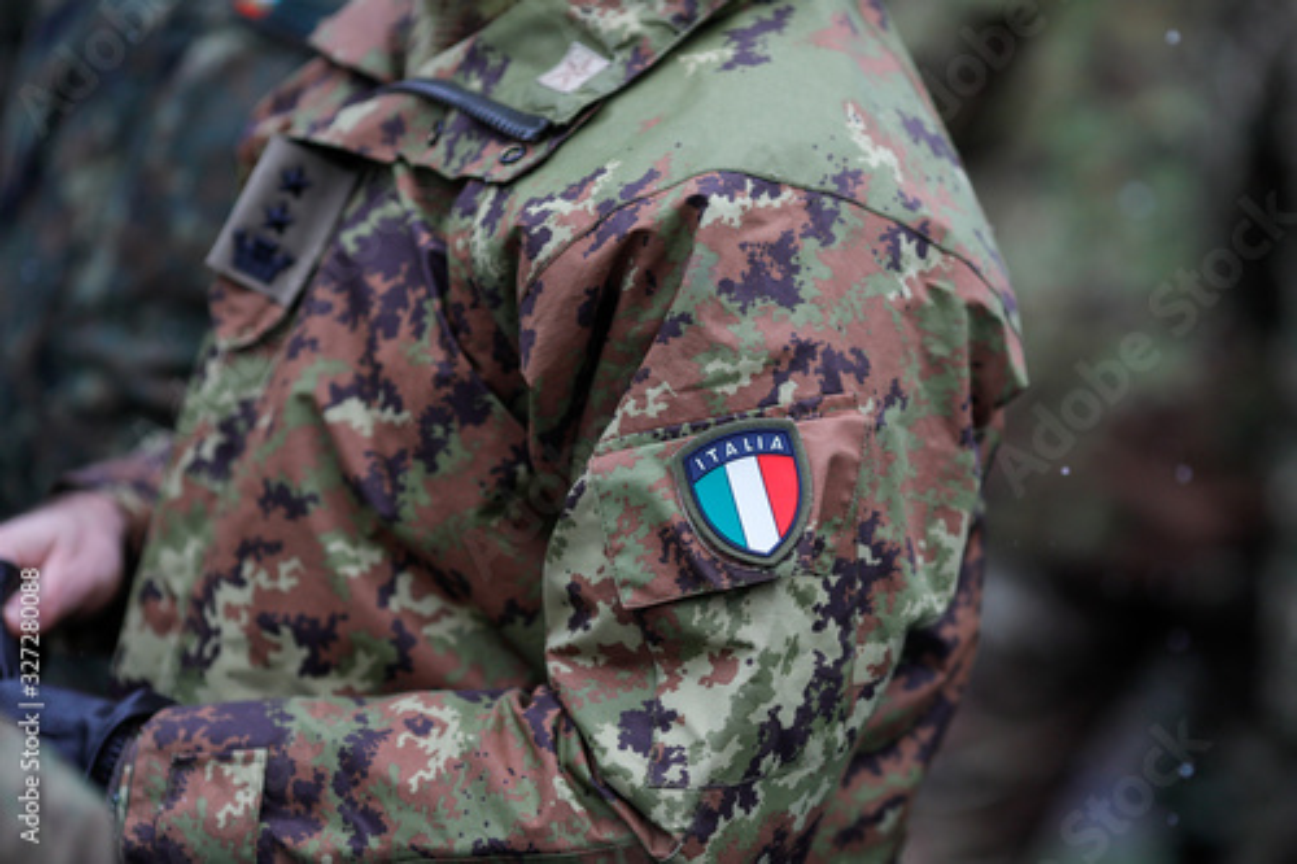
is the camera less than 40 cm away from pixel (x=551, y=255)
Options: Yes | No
No

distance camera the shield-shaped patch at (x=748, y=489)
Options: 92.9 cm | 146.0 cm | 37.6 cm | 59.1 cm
92.9 cm

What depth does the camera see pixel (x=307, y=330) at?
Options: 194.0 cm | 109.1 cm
109.1 cm

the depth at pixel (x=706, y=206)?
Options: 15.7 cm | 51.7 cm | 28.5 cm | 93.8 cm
93.8 cm

